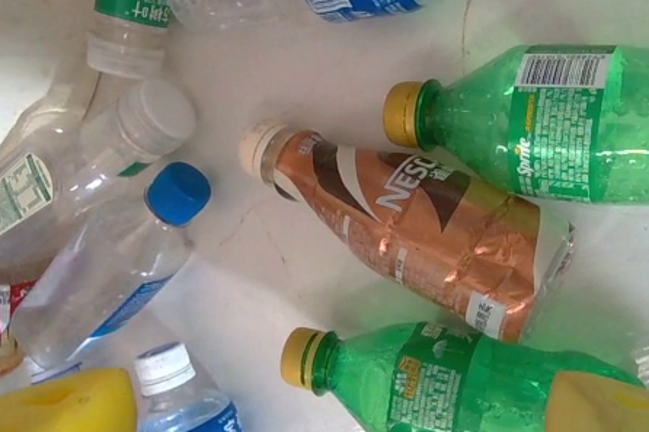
> If this shot were printed on clear film and looked at from the front, would the green bottle located at (600,124) appear on the left or right of the brown bottle located at (463,243)?
right
> Would it be false to say the brown bottle located at (463,243) is to the left of the green bottle located at (600,124) from the camera's view?
no
> Picture a shutter sliding up over the image from the bottom. Which gets covered first: the brown bottle located at (463,243) or the green bottle located at (600,124)?
the brown bottle
